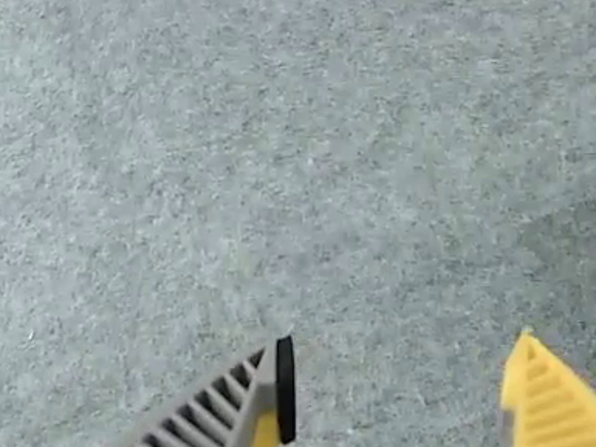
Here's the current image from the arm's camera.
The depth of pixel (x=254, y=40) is 15.1 in.
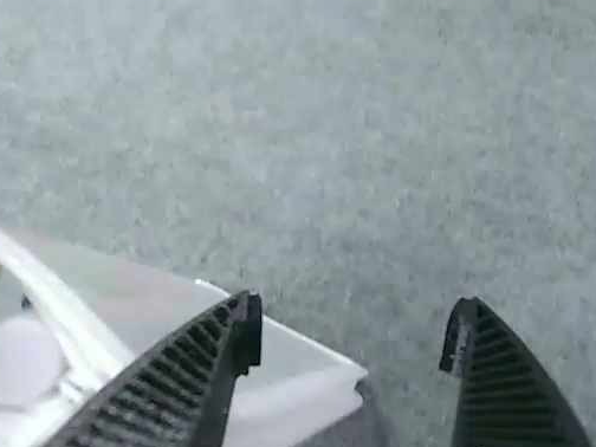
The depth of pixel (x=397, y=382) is 11.5 in.
